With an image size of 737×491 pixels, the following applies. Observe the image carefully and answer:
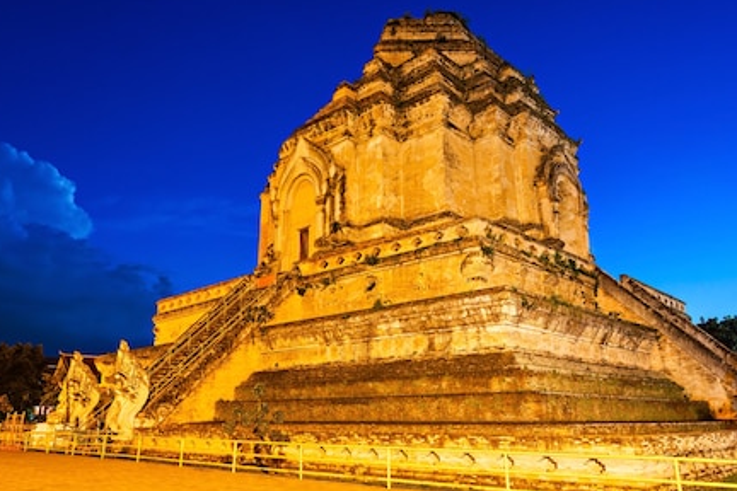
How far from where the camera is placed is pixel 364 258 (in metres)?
19.1

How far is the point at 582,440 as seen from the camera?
1021 centimetres

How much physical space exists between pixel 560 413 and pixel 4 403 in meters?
57.1

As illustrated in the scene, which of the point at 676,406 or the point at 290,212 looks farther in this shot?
the point at 290,212

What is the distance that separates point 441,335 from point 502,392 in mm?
3143

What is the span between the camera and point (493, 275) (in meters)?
16.1

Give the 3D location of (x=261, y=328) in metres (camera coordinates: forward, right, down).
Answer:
(19.85, -3.54, 2.75)

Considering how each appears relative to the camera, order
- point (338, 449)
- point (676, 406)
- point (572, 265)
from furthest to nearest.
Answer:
point (572, 265)
point (676, 406)
point (338, 449)

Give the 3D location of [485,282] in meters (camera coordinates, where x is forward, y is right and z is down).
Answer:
(15.86, 3.11, 0.97)

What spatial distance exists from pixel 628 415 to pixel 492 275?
4746 mm

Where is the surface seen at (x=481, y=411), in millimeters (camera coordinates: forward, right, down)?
(12569, 2398, 3509)

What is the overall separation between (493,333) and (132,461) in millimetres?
9845

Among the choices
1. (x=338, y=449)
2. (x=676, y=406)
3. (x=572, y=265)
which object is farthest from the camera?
(x=572, y=265)

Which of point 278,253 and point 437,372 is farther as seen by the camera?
point 278,253

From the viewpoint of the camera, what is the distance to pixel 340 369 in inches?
664

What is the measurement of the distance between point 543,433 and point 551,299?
5862 millimetres

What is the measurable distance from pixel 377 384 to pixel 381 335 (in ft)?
6.23

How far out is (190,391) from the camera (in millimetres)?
18130

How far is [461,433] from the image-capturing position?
11.6m

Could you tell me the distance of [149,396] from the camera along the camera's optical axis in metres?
17.6

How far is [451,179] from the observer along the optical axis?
21976 mm

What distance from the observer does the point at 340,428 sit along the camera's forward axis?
13.6m

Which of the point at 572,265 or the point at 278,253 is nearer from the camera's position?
the point at 572,265
